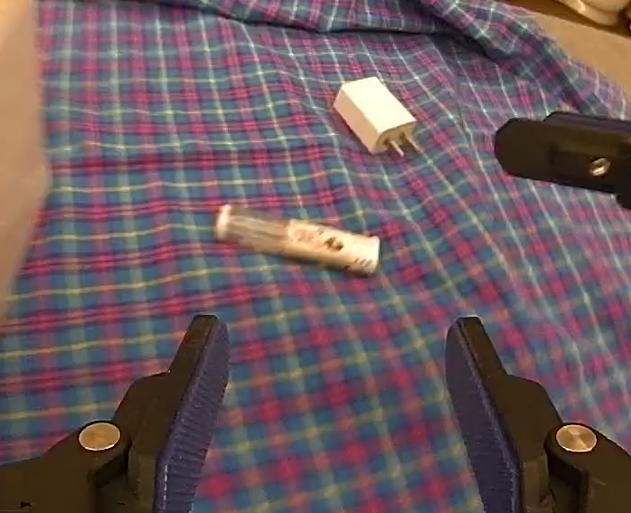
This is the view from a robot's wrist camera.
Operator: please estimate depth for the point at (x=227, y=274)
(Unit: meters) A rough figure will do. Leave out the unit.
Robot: 0.25
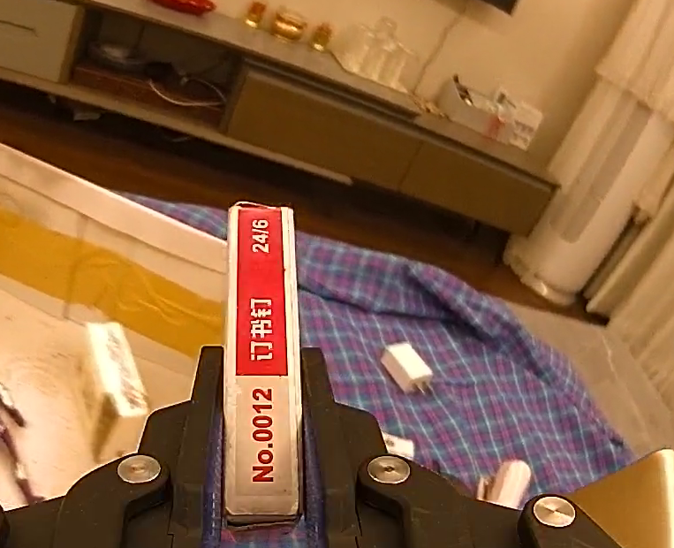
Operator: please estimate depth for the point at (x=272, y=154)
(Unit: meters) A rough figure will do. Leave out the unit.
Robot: 1.55
